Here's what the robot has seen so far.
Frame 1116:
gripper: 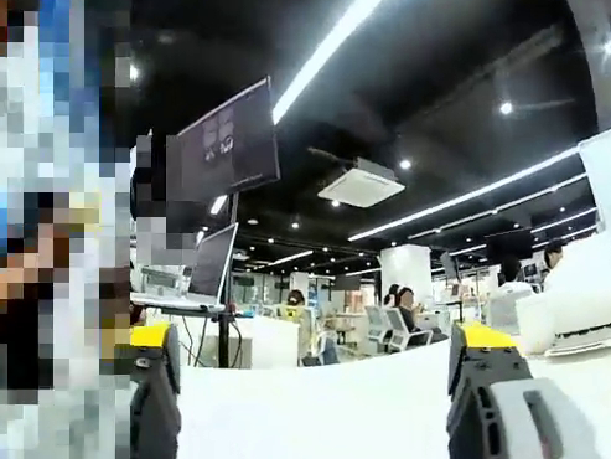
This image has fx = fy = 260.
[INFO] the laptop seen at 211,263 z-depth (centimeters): 80
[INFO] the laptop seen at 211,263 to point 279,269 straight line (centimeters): 491
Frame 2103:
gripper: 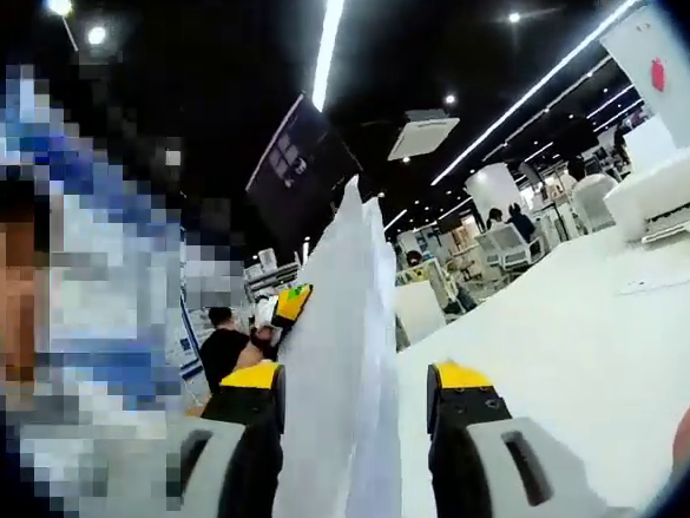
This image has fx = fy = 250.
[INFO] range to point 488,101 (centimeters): 287
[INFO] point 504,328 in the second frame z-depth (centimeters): 42
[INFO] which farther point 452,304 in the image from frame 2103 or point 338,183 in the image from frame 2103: point 452,304 in the image from frame 2103
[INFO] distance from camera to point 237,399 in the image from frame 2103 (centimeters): 7
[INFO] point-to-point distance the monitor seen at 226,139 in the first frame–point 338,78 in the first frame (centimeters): 189
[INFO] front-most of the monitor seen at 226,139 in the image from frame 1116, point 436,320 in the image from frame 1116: monitor seen at 226,139 in the image from frame 1116
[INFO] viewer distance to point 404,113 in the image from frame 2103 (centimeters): 281
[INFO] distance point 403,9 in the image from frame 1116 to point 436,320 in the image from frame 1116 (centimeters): 340
